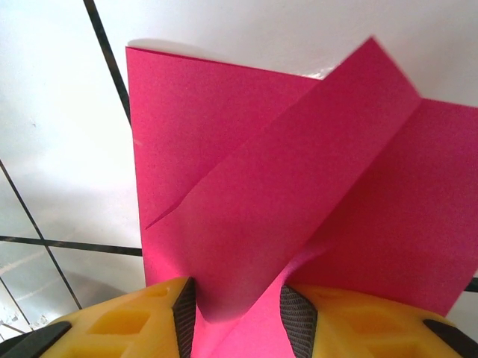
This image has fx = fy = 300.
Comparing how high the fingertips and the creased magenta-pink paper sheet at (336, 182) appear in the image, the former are lower.
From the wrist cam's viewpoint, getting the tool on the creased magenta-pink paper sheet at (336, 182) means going up.
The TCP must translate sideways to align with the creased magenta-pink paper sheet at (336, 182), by 0.02 m to the right.
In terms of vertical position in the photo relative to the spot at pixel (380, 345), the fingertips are further up.
